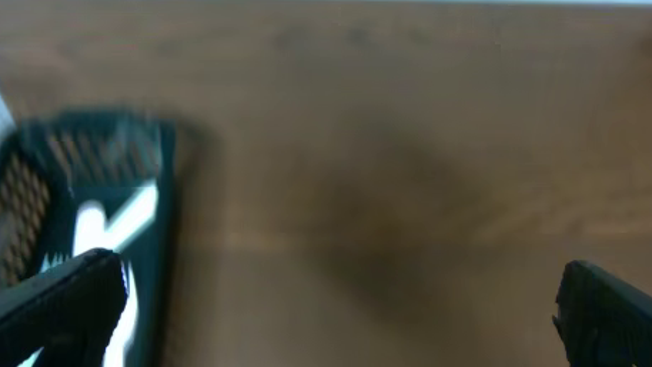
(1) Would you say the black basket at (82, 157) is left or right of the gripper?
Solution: left
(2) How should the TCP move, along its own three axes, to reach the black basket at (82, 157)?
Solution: 0.217 m to the left, 0.117 m down and 0.268 m forward
